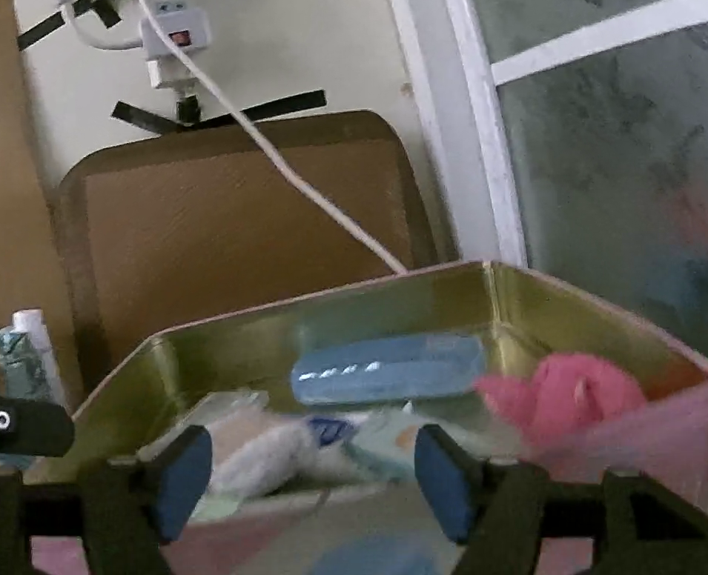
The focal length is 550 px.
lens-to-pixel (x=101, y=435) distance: 29.4 centimeters
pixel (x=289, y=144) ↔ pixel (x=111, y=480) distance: 46.1 centimeters
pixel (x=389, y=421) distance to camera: 28.8 centimeters
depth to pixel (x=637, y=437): 16.2 centimeters
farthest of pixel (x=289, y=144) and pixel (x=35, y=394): Pixel (x=289, y=144)
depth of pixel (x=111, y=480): 8.1 centimeters
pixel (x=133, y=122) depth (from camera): 50.0 centimeters
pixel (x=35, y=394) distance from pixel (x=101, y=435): 19.5 centimeters
